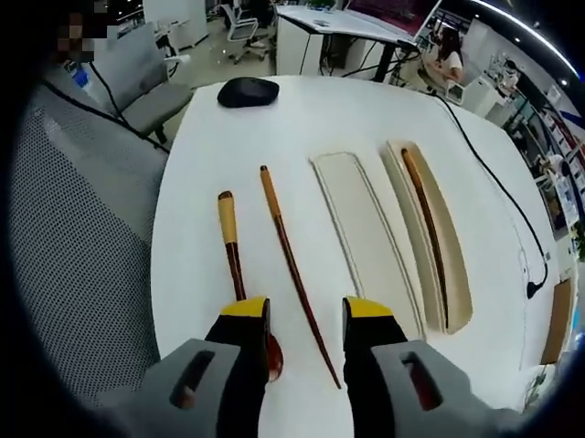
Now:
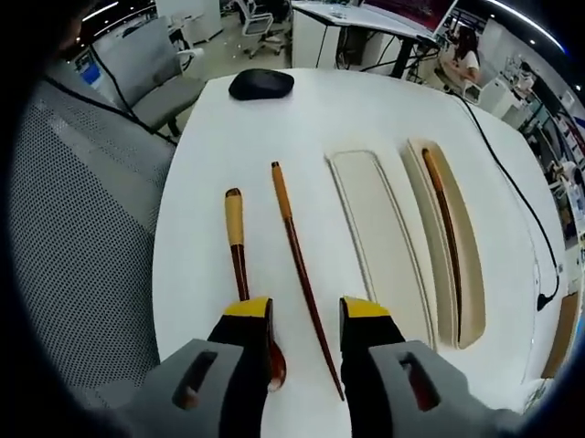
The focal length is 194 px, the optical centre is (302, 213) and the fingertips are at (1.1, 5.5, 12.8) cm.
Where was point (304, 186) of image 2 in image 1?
[291, 187]
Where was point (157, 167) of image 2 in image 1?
[151, 174]
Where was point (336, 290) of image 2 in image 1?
[326, 284]
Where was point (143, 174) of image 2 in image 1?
[138, 181]
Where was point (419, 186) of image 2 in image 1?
[399, 185]
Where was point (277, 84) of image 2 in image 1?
[263, 91]
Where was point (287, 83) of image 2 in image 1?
[272, 90]
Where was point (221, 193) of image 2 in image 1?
[214, 196]
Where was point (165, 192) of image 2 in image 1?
[160, 196]
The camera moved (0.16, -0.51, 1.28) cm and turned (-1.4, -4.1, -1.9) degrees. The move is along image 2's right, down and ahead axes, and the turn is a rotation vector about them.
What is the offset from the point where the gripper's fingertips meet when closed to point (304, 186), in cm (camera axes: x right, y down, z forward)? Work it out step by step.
Match in image 1: (291, 187)
Lens distortion: small
Corrected for the turn = (291, 187) rotated by (1.4, 4.1, 1.9) degrees = (306, 182)
Shift in y = 182 - 186 = -4 px, too small to triangulate
Depth by eye: about 18.2 cm
Right of the camera = (x - centre x) * depth / focal length = (304 - 302) * 18.2 / 194 = 0.2 cm
Down from the camera = (y - centre y) * depth / focal length = (186 - 213) * 18.2 / 194 = -2.5 cm
Offset = (right, down, depth) - fingertips = (0.2, -2.5, 18.2) - (1.1, 5.5, 12.8) = (-0.9, -8.0, 5.4) cm
Between the fingers? no
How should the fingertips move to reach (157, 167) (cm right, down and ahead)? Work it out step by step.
Match in image 1: (151, 174)
Lens distortion: too large to triangulate
Depth by eye: about 18.2 cm
Right of the camera: about -17.6 cm
Down from the camera: about -5.6 cm
Offset = (right, down, depth) - fingertips = (-17.6, -5.6, 18.2) - (1.1, 5.5, 12.8) = (-18.7, -11.1, 5.4) cm
Between the fingers? no
